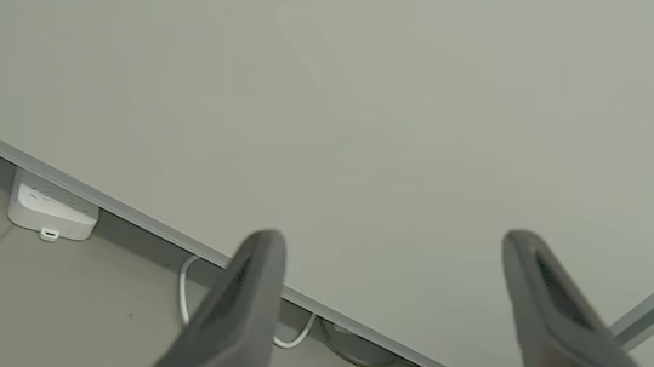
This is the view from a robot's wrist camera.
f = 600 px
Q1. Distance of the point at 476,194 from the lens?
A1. The point at 476,194 has a depth from the camera of 0.709 metres.

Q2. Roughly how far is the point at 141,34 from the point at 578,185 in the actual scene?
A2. Between the point at 141,34 and the point at 578,185, the distance is 0.518 metres.

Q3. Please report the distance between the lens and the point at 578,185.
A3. The point at 578,185 has a depth from the camera of 0.693 metres.

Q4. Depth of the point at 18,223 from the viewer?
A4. In this image, the depth of the point at 18,223 is roughly 0.749 metres.

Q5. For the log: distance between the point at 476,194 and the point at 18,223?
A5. The direct distance between the point at 476,194 and the point at 18,223 works out to 0.543 metres.

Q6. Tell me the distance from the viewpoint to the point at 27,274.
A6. The point at 27,274 sits 0.706 metres from the camera.

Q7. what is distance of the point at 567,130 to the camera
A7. The camera is separated from the point at 567,130 by 0.654 metres.

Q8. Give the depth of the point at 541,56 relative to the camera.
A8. Measured from the camera, the point at 541,56 is 0.613 metres away.

